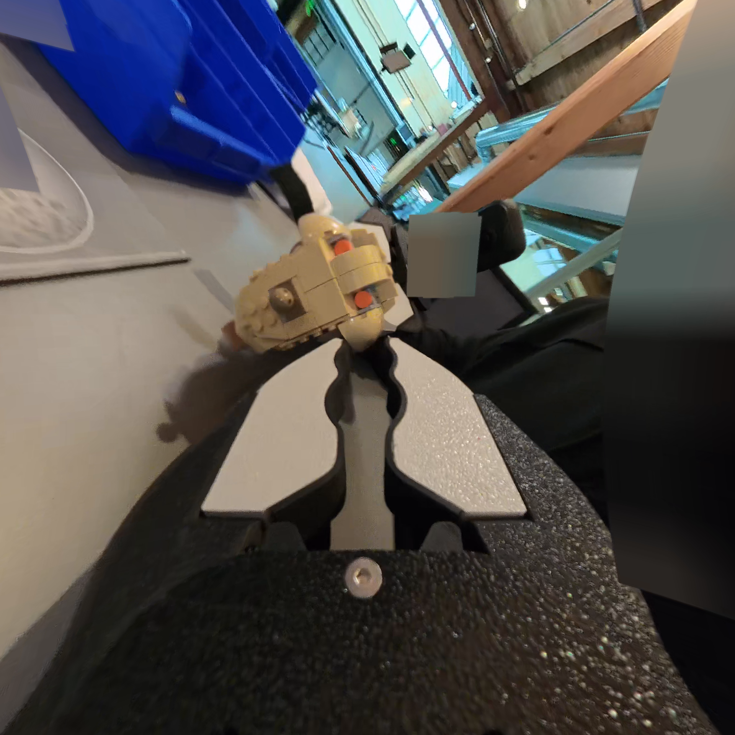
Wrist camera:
Which one is closer to the lens, pixel (98, 569) or pixel (246, 262), in this image?
A. pixel (246, 262)
B. pixel (98, 569)
B
How do pixel (26, 556) and pixel (665, 682) compare, which is closer to the camera?
A. pixel (26, 556)
B. pixel (665, 682)
B
How far does pixel (28, 458) lie from the point of view of this shot?
A. 21.8 centimetres
B. 10.8 centimetres
C. 5.3 centimetres
B
What distance separates the brick model located at (314, 294) from pixel (347, 249)?
A. 2.5 centimetres
B. 9.3 centimetres
C. 4.8 centimetres
D. 1.3 centimetres
A
please estimate depth for pixel (347, 249)
A. 1.6 centimetres
B. 6.7 centimetres
C. 13.6 centimetres
D. 3.3 centimetres
C
how far away is the brick model located at (314, 294) from the camera in this shot
A. 8.9 centimetres
B. 20.9 centimetres
C. 5.8 centimetres
D. 13.6 centimetres
D
Depth estimate for pixel (72, 540), please.
A. 10.5 centimetres
B. 5.1 centimetres
C. 2.5 centimetres
D. 21.8 centimetres
A
